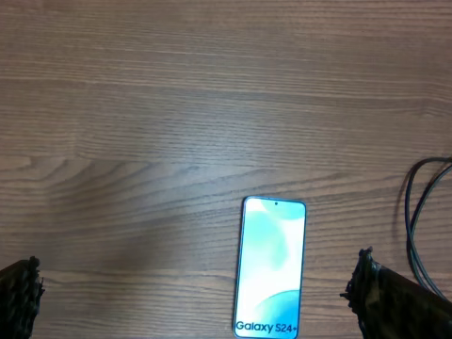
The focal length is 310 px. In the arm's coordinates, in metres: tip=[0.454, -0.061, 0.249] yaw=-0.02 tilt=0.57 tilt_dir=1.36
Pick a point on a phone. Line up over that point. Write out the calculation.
Phone: pixel (274, 217)
Spot straight below the gripper: (157, 223)
Gap right in the image ≈ 0.133 m
Gap up in the image ≈ 0.008 m
Image right, in the arm's axes = (cos(yaw), sin(yaw)) = (cos(-0.02), sin(-0.02)) = (1.000, -0.020)
Image up, in the arm's axes = (-sin(yaw), cos(yaw)) = (0.020, 1.000)
Move = gap right · image right + gap up · image up = 0.133 · (1.000, -0.020) + 0.008 · (0.020, 1.000) = (0.133, 0.005) m
New position = tip + move = (0.454, -0.061) + (0.133, 0.005) = (0.587, -0.056) m
Length of the move = √(0.133² + 0.005²) = 0.133 m
Lined up to begin with (within 0.02 m)? 0.133 ≥ 0.02, so no
